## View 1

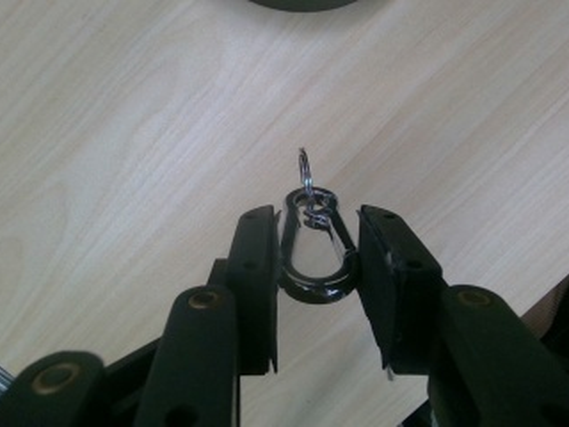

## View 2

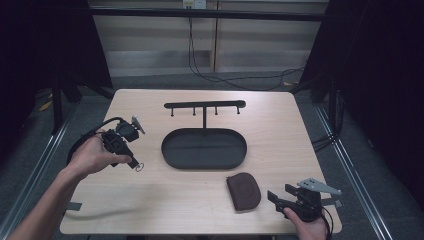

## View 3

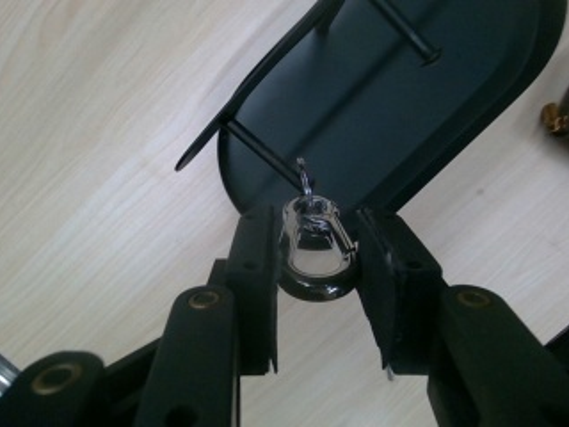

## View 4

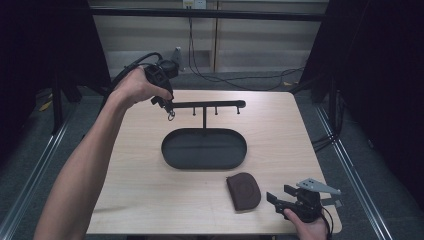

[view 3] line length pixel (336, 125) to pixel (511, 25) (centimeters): 15.7
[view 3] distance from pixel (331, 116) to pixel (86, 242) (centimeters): 23.2
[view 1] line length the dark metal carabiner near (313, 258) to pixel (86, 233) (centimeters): 13.3
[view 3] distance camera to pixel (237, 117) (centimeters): 31.1
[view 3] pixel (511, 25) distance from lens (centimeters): 30.4
